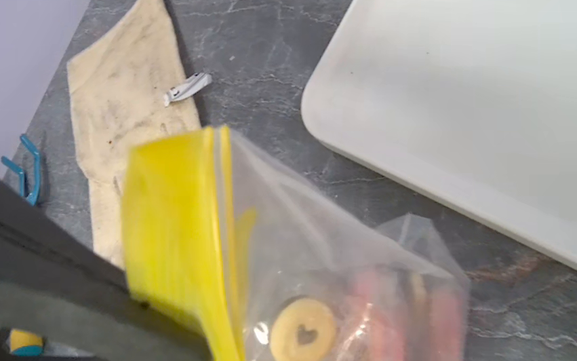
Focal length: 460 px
Prompt: How far away does point 175,28 sit from the point where this was shot?
Response: 43.1 centimeters.

Prompt: What depth does the camera see point 64,105 at?
Response: 48.2 centimeters.

Prompt: Depth-wise, point 372,25 or point 196,140: which comes first?
Response: Point 196,140.

Prompt: Length of the straight line joining point 366,11 and point 372,25?
Response: 0.9 centimeters.

Prompt: How far is point 533,84 from where the picture was taken?
Response: 26.1 centimeters.

Prompt: What's the z-distance of point 405,203 from the camera?
Response: 27.5 centimeters.

Prompt: Distance of point 366,11 from the lens?
Response: 31.7 centimeters.

